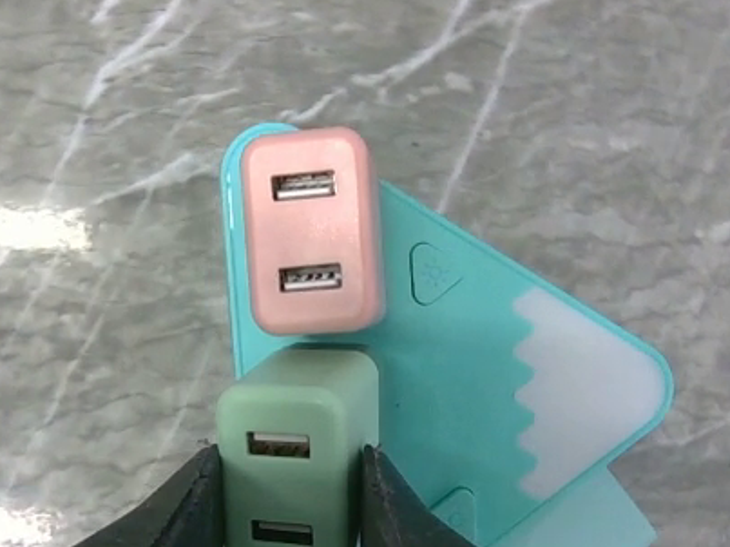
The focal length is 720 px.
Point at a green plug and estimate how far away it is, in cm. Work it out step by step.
Location: (299, 424)
Edge pixels: (223, 466), (357, 466)
Size in the image = 357 − 223 = 134 px
Actual size ≈ 2.6 cm
Depth = focal length × actual size / size in the image = 720 × 2.6 / 134 = 14.0 cm
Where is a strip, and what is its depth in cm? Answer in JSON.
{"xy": [446, 357], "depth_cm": 17.7}
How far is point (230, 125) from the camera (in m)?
0.211
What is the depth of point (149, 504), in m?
0.114
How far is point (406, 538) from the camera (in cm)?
9.8
